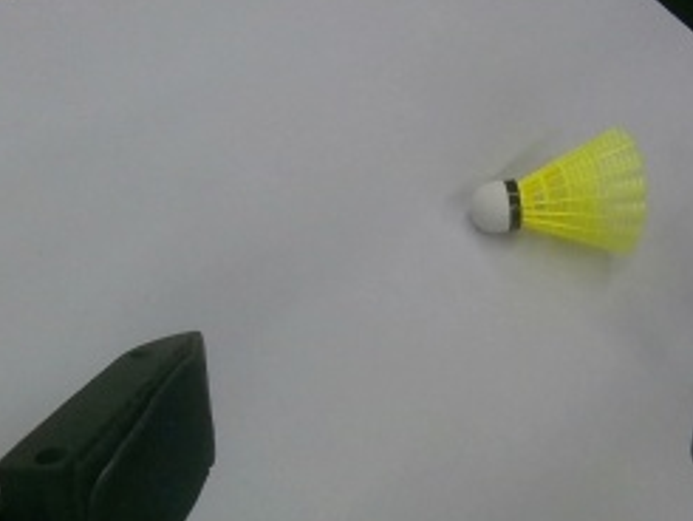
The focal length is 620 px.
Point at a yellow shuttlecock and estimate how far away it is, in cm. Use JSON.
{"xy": [569, 196], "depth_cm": 30.7}
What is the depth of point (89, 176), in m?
0.28
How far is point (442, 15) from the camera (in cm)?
39.9
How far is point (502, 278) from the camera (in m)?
0.32
